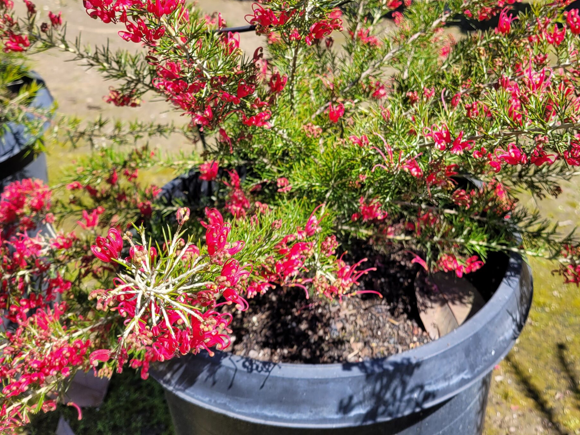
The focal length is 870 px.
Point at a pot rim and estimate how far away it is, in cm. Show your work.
Location: (363, 370)
Edge pixels: (175, 396), (520, 330)
Span in pixels = sqrt((520 - 175)^2 + (396 - 330)^2) = 351 px
Real span ≈ 32.7 cm
Distance from the camera = focal length * real span / span in pixels = 870 * 32.7 / 351 = 81.1 cm
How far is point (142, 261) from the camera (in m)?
0.695
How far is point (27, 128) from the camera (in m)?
0.993
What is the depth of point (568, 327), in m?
1.072
